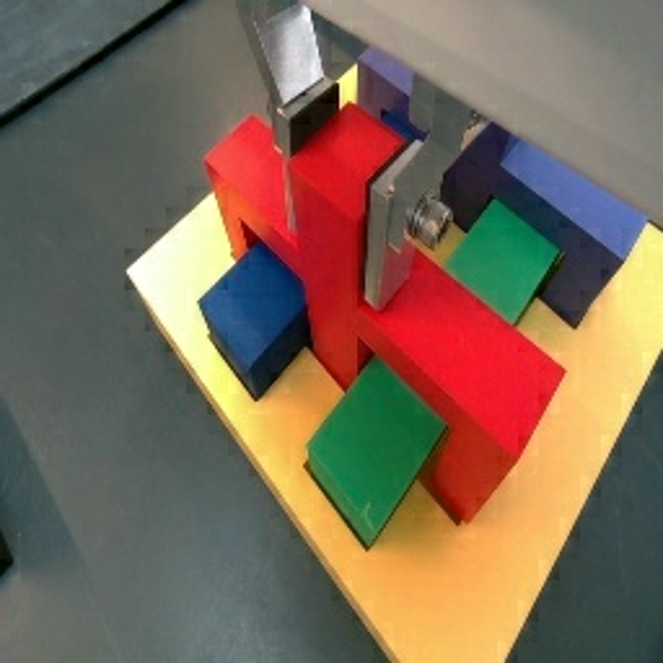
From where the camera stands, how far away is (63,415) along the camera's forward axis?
10.02 inches

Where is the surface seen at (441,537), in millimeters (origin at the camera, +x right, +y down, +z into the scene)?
(51, 67, 174)

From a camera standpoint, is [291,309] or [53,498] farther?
[53,498]

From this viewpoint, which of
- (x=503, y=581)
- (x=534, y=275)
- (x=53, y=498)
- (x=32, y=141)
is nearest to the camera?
(x=503, y=581)

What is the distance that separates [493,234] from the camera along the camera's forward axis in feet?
0.655

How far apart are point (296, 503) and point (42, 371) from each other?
198 mm

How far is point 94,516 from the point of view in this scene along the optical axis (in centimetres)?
23.2

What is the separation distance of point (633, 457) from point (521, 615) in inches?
5.25

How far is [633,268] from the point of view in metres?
0.223

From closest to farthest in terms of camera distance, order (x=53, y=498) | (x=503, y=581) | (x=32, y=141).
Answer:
(x=503, y=581) < (x=53, y=498) < (x=32, y=141)

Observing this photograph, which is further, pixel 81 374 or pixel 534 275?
pixel 81 374

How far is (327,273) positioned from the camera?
145 millimetres

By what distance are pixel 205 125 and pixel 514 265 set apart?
27.1 cm

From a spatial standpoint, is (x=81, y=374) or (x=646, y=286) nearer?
(x=646, y=286)

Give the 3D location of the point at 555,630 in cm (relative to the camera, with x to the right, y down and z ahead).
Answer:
(12.0, 11.7, 20.8)

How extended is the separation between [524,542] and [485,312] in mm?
87

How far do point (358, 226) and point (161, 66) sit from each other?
348mm

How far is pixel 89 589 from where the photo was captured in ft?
0.715

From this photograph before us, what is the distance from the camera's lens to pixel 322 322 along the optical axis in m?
0.173

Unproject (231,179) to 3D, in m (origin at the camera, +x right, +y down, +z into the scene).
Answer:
(-0.040, -0.048, 0.173)

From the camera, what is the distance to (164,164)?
0.332 meters

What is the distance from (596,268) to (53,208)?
1.210ft

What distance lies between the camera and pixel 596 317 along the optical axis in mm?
212
